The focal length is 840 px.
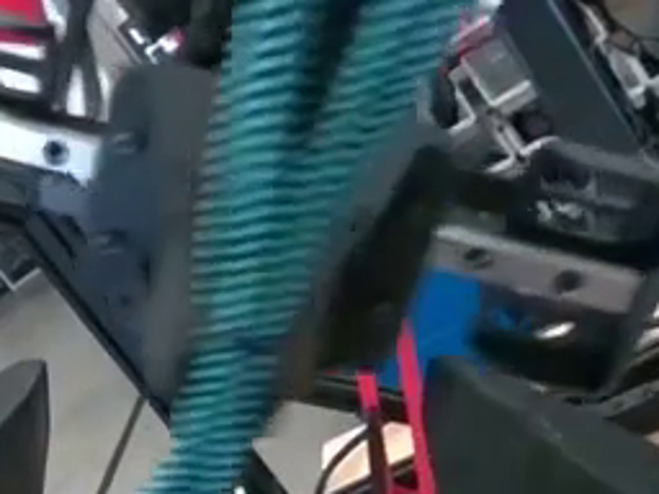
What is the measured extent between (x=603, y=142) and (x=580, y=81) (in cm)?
4.5

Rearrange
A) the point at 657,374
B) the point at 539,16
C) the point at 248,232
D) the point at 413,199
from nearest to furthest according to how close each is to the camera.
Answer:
the point at 248,232
the point at 413,199
the point at 539,16
the point at 657,374

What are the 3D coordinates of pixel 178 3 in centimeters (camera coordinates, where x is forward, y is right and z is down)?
(25.4, -4.7, -7.5)

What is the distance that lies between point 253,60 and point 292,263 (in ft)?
0.093

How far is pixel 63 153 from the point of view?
7.62 inches

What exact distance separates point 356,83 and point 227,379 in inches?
1.83

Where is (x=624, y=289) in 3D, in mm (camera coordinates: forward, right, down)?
(203, 64, 10)

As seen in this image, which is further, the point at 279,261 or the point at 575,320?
the point at 575,320

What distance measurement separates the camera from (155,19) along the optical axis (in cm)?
25.8

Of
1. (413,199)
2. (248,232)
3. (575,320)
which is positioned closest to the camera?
(248,232)

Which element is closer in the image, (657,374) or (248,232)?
(248,232)

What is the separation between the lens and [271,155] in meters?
0.109

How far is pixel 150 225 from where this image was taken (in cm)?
18.0

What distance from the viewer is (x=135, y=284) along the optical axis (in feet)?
0.605

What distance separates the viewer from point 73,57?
192 millimetres

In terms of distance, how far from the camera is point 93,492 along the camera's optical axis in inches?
132.97

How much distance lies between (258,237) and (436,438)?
0.112 ft

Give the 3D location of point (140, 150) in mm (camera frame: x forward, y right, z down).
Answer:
(176, -41, -21)

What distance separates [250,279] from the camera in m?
0.116

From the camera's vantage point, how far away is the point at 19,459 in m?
0.083

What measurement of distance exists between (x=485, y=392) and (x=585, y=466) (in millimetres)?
20

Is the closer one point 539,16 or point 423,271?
point 423,271
